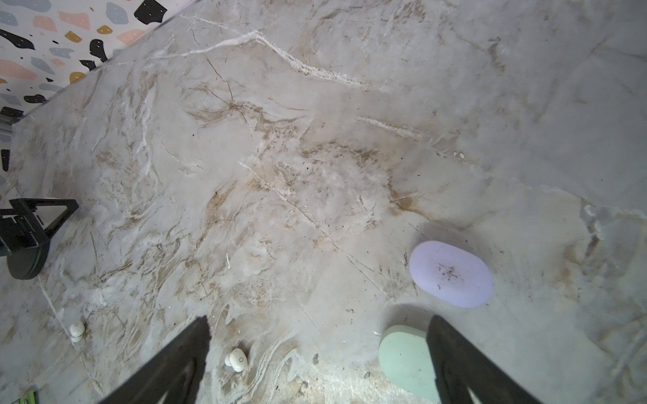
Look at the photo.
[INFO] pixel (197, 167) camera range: 32.0 centimeters
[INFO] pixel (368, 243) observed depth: 22.5 centimeters
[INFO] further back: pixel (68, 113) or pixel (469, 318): pixel (68, 113)
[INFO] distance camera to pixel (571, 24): 19.2 centimeters
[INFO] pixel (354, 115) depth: 24.9 centimeters
